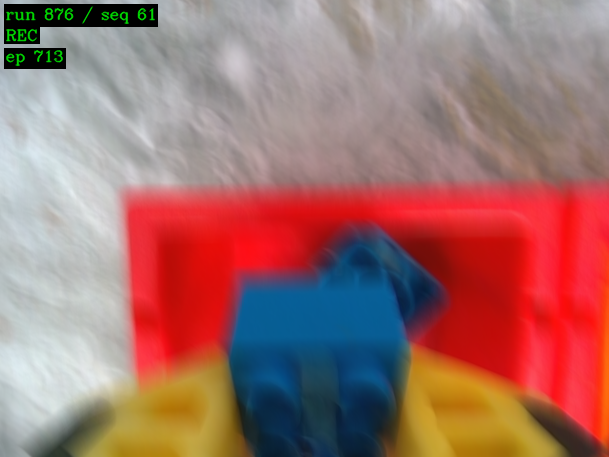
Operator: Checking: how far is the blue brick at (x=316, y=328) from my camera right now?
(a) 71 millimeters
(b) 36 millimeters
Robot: (a) 71 millimeters
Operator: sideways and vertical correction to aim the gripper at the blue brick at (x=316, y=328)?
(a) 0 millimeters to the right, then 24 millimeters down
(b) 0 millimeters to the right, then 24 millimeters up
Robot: (b) 0 millimeters to the right, then 24 millimeters up
